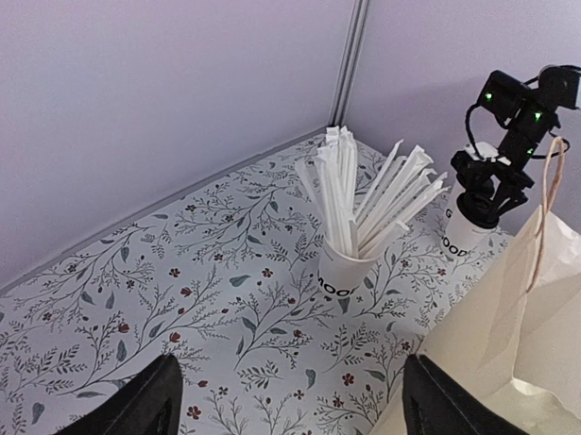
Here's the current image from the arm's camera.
Input: I'm checking: pixel 342,160 further than 20 cm from the camera? (yes/no)
Output: yes
Input: Give the depth of pixel 344,20 relative to the camera.
Output: around 69.2 cm
Input: what is the distance from camera to pixel 257,79 minus the distance to pixel 371,297
Output: around 12.3 cm
Input: I want to know how far pixel 342,160 is from pixel 371,297.
Output: around 22.4 cm
Input: Depth comparison between pixel 427,34 and pixel 463,289: which is farther?
Output: pixel 427,34
Input: What's the camera's distance to pixel 261,178?
Output: around 66.0 cm
